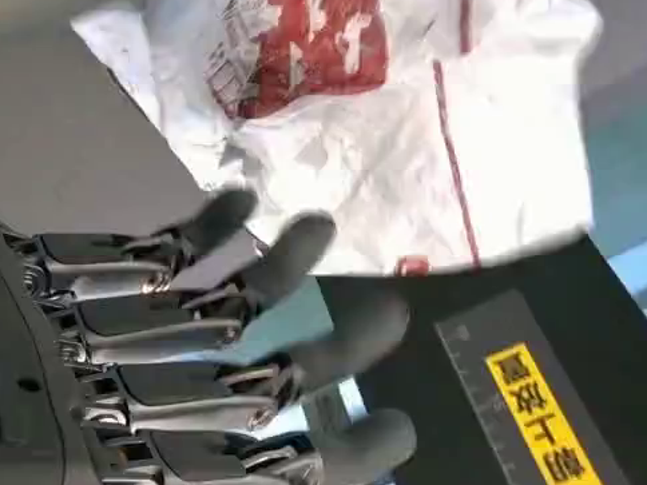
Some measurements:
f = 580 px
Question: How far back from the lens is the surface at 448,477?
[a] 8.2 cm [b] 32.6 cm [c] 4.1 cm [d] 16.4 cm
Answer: b

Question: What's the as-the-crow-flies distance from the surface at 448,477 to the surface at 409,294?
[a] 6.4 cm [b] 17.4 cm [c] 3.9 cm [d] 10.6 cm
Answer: d

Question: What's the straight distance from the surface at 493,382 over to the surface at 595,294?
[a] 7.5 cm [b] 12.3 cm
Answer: a

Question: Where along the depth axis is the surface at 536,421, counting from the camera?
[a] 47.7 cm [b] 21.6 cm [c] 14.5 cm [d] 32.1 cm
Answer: d

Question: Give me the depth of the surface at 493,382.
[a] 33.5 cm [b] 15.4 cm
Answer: a

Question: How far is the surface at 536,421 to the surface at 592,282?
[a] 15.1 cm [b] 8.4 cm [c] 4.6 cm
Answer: b

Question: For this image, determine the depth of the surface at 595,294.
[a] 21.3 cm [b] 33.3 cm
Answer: b

